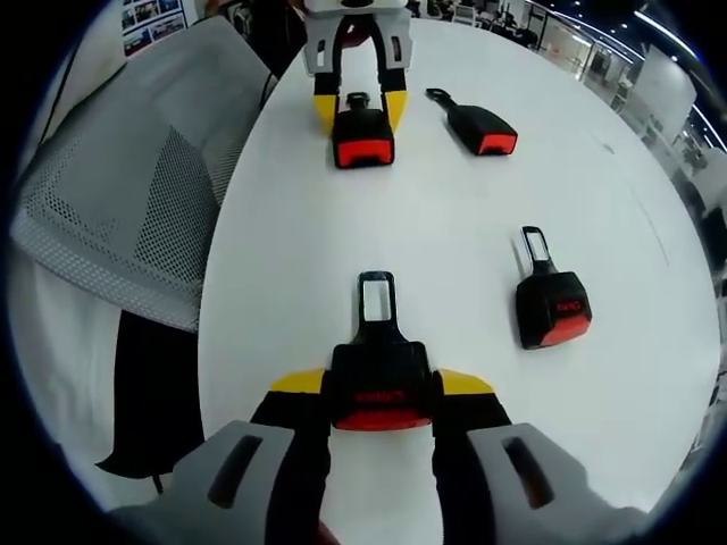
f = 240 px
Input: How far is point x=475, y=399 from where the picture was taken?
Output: 7.8 centimetres
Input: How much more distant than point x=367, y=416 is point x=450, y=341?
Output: 3.7 centimetres
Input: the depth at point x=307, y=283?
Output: 15.3 centimetres
